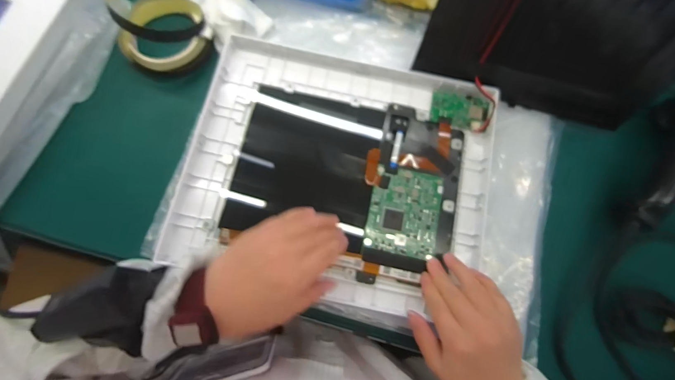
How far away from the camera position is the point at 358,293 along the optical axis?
0.311 meters

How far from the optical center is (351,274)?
1.032 ft

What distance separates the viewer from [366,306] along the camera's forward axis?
305 mm

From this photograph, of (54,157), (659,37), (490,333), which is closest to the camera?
(490,333)

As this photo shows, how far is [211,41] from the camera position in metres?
0.366

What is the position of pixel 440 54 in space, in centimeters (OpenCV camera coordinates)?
(10.7, -14.1, 33.3)

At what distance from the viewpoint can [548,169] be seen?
1.164 ft

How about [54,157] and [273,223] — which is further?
[54,157]

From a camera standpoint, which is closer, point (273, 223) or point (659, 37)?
point (273, 223)

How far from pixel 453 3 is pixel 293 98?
18.1cm

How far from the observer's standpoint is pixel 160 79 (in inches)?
14.38

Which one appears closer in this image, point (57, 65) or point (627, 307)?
point (627, 307)

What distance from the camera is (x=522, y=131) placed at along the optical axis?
36.0cm

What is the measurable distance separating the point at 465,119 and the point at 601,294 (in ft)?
0.742

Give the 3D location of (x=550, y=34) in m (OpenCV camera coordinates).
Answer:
(0.201, -0.147, 0.302)

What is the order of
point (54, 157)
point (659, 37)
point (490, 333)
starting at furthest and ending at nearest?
point (54, 157) > point (659, 37) > point (490, 333)

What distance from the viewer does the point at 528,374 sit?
0.269 metres

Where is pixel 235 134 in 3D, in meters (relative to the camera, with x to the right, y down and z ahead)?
(-0.109, -0.059, 0.340)

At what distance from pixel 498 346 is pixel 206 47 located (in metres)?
0.413

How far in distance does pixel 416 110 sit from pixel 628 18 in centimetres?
19.4

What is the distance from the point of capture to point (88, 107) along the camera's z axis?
1.121 feet

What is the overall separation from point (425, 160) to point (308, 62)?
0.560 feet

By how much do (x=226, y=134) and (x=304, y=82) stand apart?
104 mm
